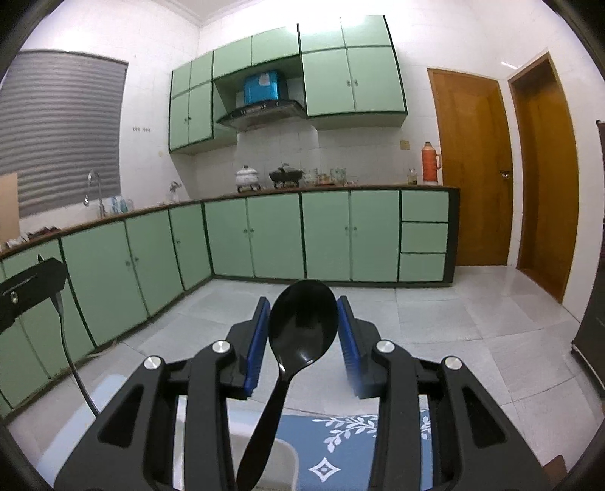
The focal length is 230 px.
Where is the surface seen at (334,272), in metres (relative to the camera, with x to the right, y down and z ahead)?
(0.245, 0.201, 1.787)

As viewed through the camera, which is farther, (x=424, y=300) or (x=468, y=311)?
(x=424, y=300)

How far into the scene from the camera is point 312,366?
98.1 centimetres

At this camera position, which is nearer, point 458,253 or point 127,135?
point 127,135

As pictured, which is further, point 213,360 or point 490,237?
point 490,237

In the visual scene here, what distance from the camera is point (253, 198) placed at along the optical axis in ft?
5.943

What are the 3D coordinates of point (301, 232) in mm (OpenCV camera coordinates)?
(-14, -109, 1773)

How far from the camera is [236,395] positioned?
66 millimetres

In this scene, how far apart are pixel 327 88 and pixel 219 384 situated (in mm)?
1932

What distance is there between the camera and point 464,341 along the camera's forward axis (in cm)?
94.8

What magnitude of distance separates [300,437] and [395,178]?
6.971 feet

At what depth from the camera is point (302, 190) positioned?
5.524 ft

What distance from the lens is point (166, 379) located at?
0.062 m

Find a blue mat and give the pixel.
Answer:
(340, 446)

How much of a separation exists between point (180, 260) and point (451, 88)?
2969 mm

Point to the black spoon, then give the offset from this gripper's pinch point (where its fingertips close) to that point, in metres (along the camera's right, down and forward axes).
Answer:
(303, 325), offset (-0.001, 0.004, -0.015)

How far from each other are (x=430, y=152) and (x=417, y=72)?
1.007 metres

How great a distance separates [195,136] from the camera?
191.4 cm

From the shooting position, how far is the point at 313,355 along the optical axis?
0.110m
